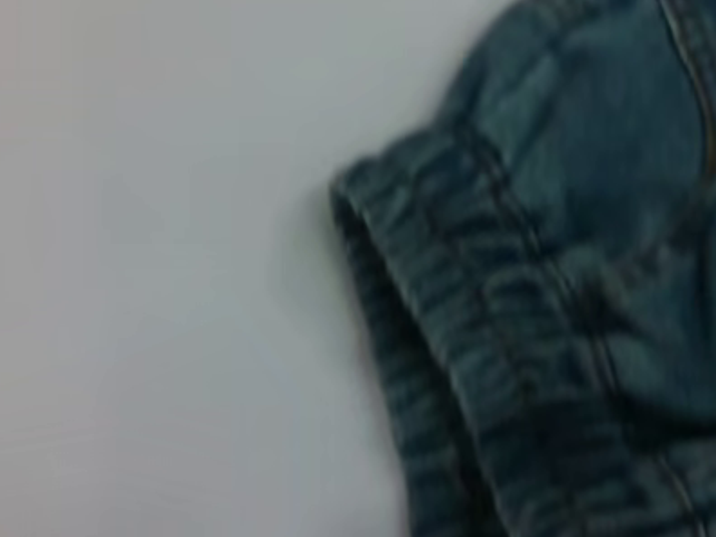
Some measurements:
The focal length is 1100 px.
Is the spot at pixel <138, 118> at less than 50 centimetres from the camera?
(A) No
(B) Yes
(B)
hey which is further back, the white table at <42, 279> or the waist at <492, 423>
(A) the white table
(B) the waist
(A)
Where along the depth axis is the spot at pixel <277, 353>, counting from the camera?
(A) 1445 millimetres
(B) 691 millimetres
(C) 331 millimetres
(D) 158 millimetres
(C)
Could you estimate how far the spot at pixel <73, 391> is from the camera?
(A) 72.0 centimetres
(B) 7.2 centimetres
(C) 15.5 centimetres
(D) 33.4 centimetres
(D)
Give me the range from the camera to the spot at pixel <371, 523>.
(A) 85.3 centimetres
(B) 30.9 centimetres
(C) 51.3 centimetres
(B)
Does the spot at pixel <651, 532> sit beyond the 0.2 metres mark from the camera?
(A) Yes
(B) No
(A)
